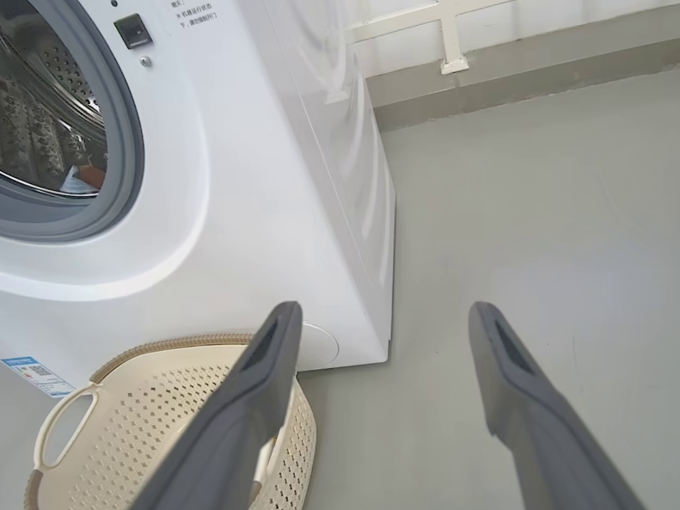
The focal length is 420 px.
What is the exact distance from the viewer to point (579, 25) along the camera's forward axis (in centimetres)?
108.5

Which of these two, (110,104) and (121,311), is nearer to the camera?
(110,104)

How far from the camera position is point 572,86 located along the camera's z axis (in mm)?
972

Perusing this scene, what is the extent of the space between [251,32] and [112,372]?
0.452 meters

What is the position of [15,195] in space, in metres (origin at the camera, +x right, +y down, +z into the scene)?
(-0.383, -0.070, 0.518)

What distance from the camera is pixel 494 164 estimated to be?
0.849m

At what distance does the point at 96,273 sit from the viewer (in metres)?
0.520

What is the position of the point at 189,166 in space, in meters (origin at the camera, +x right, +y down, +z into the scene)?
(-0.139, -0.082, 0.402)

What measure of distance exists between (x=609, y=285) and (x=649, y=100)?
560mm

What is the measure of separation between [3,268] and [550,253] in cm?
73.1

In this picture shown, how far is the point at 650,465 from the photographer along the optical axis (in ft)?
1.273

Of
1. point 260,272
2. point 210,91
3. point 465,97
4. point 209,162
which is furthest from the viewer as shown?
point 465,97

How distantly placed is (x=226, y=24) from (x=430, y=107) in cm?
83.3

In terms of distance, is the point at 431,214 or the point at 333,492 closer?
the point at 333,492

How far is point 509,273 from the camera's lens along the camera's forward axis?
0.625 meters

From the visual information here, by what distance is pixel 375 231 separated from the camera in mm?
591

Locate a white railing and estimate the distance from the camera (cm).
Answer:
[449,15], 101.3 cm

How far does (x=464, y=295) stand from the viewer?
0.621 metres
